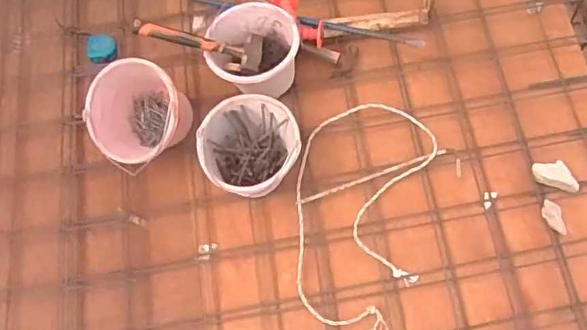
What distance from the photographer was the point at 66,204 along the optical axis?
1.520m

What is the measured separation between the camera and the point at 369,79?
1601 mm

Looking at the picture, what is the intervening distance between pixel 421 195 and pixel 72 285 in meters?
0.907

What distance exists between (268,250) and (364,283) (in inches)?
10.20

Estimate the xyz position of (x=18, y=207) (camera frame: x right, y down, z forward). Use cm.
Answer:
(-70.0, 11.1, 152.9)

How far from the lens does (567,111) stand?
1.441 m

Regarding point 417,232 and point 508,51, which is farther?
point 508,51

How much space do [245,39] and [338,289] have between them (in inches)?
28.41

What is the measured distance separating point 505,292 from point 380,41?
0.812 m

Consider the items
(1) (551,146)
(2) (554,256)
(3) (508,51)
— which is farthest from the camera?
(3) (508,51)

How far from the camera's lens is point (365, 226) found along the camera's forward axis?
1394 millimetres

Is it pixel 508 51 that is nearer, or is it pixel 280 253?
pixel 280 253

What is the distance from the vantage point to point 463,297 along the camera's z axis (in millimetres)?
1293

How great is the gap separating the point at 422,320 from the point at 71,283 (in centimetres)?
87.7

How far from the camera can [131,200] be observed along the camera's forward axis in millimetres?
1509

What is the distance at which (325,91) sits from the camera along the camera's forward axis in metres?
1.604

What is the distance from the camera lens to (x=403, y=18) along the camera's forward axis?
1.631 metres

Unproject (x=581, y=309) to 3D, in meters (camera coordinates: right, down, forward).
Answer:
(0.710, 0.357, 1.253)

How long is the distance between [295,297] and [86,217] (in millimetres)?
603

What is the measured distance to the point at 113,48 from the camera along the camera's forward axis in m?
1.738

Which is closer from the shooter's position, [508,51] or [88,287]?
[88,287]

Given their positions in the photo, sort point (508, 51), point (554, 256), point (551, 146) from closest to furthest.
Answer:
point (554, 256)
point (551, 146)
point (508, 51)

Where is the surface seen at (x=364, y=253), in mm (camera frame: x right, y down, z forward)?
(182, 225, 1363)
